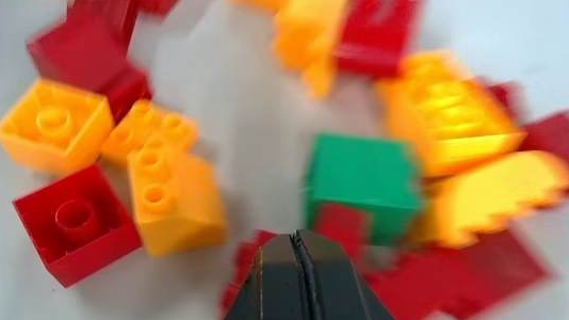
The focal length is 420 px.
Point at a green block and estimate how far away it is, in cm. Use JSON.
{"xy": [367, 174], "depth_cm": 14.3}
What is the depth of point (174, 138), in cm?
16.1
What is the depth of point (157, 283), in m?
0.145
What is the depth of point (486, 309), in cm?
13.5
